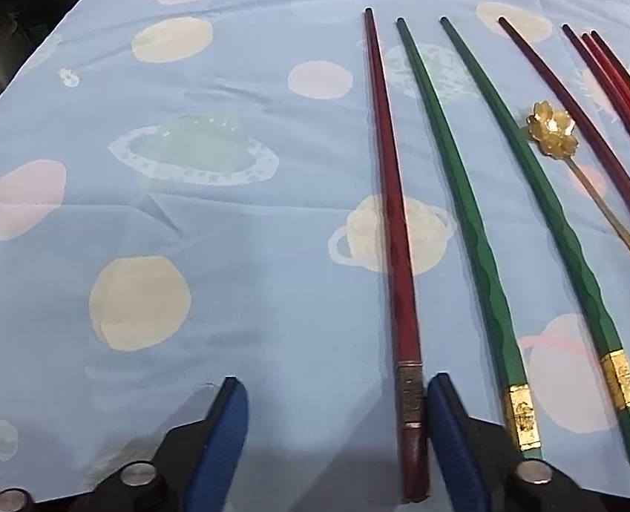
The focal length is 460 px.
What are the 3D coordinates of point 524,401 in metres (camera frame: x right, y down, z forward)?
(0.062, 0.043, 0.120)

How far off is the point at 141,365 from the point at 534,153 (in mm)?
173

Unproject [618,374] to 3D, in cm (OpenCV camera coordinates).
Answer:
(9.9, 3.8, 12.2)

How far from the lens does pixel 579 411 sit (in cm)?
12.1

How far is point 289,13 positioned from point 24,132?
0.513 ft

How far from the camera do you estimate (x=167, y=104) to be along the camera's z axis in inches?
7.52

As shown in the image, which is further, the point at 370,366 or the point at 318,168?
the point at 318,168

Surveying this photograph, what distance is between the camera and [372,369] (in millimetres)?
130

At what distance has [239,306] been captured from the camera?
14.1cm

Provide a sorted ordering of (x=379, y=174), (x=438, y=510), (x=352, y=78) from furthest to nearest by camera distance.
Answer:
(x=352, y=78) → (x=379, y=174) → (x=438, y=510)

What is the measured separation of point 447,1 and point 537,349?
0.222 meters

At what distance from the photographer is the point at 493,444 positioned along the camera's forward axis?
0.277ft

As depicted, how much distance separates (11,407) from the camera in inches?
4.72

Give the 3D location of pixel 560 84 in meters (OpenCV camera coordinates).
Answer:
(0.125, -0.089, 0.199)

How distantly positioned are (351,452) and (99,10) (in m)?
0.300

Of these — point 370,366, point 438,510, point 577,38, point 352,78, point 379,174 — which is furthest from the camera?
point 577,38

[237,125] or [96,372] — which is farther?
[237,125]

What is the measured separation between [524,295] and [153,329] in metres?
0.122

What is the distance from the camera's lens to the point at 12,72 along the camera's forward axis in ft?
1.322

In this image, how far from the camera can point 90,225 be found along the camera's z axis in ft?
0.514

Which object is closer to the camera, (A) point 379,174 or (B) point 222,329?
(B) point 222,329

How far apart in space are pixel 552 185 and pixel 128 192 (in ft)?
0.554

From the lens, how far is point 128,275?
0.478ft
